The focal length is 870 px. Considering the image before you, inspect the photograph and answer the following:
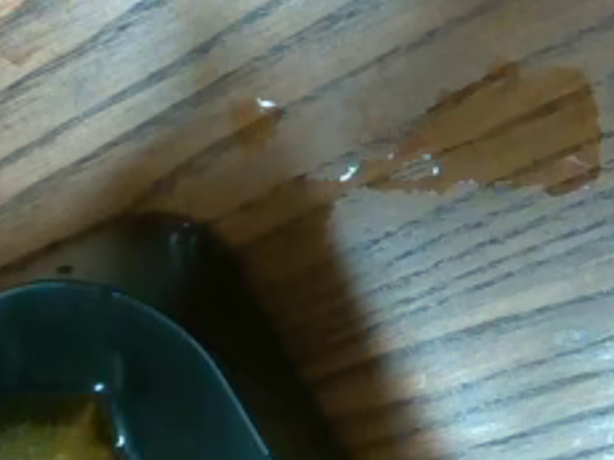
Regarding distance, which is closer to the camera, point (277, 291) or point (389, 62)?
point (389, 62)

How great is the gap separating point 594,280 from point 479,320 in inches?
0.91

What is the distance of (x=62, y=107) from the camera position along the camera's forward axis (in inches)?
6.44

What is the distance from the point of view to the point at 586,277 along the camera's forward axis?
6.42 inches

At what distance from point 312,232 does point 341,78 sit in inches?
1.22

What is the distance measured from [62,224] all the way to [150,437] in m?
0.05

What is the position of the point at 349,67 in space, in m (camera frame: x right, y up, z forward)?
(0.008, 0.029, 0.153)

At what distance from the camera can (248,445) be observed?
0.603ft

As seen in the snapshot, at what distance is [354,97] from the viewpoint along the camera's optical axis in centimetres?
15.5

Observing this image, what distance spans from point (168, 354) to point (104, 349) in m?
0.01

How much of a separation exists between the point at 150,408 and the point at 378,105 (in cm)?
8.1

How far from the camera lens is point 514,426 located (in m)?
0.18

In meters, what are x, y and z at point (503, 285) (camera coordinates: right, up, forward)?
(0.038, -0.011, 0.166)

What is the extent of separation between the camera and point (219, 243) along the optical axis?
6.74 inches

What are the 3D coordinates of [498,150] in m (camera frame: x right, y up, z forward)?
(0.035, 0.014, 0.155)

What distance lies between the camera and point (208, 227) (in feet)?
0.56

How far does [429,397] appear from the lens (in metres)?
0.18

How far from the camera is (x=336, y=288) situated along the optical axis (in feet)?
0.56

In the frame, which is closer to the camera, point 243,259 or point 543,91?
point 543,91
